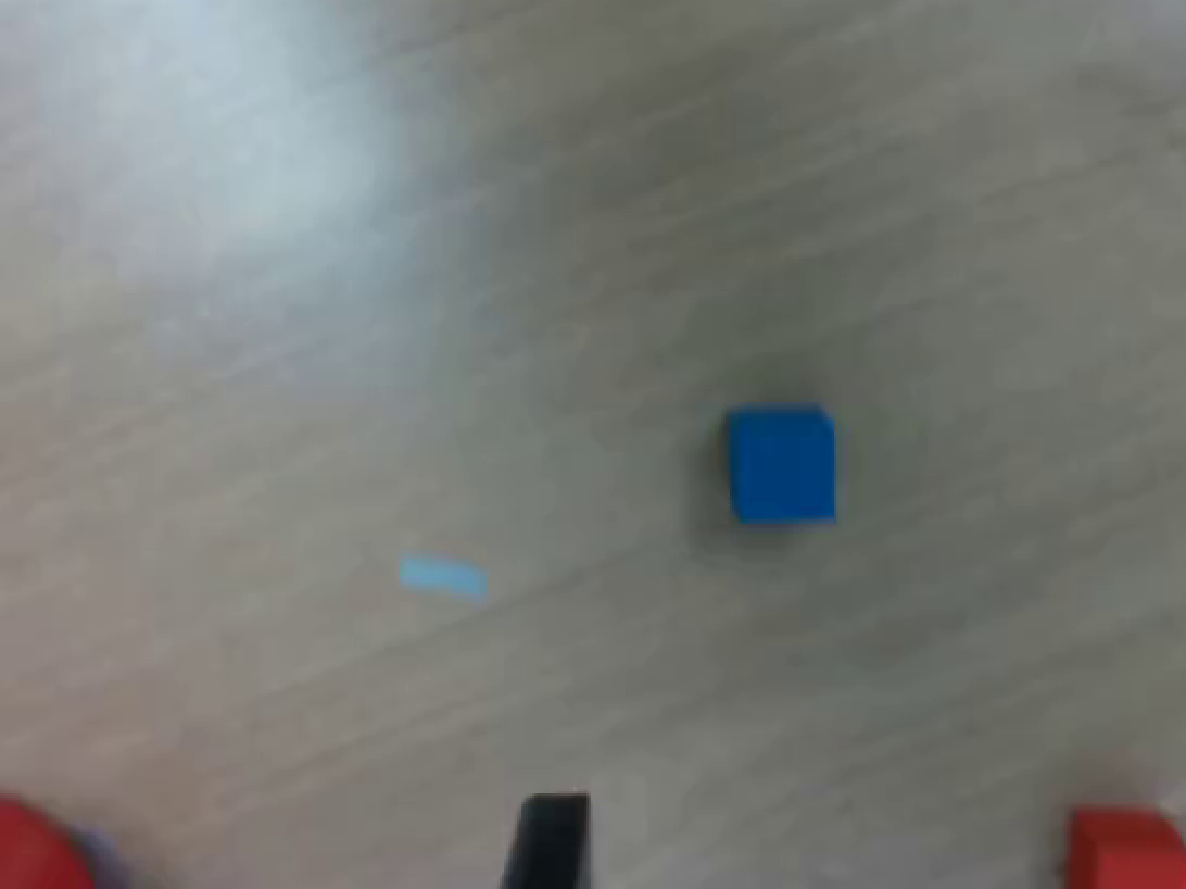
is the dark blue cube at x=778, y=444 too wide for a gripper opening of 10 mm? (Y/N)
Y.
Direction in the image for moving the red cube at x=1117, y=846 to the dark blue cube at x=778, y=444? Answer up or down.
Up.
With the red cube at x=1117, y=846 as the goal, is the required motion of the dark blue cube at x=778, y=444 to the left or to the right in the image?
Right.
